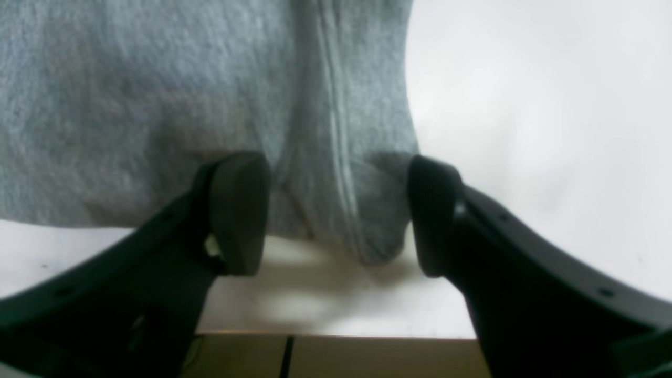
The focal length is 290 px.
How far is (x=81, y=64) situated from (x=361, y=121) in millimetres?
106

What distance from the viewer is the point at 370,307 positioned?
140 millimetres

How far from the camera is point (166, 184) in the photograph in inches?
4.20

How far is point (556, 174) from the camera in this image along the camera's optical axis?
0.13m

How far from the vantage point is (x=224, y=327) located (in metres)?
0.14

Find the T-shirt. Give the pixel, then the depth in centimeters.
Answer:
(132,104), 10.3 centimeters

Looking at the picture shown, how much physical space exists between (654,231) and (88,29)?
25.9cm

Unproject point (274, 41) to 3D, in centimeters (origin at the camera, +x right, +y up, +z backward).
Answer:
(-2.1, 5.0, -9.6)

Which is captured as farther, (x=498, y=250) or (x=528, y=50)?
(x=528, y=50)

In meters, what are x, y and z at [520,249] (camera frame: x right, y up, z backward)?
(0.039, -0.013, -0.061)

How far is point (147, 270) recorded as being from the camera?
62 mm

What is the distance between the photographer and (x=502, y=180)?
0.13 metres

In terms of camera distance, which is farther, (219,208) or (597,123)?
(597,123)

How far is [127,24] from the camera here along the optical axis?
0.10 meters

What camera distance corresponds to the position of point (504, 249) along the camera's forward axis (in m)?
0.06

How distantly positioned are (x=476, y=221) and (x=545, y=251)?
16 millimetres

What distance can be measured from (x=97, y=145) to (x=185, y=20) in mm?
55

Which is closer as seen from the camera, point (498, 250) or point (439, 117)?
point (498, 250)
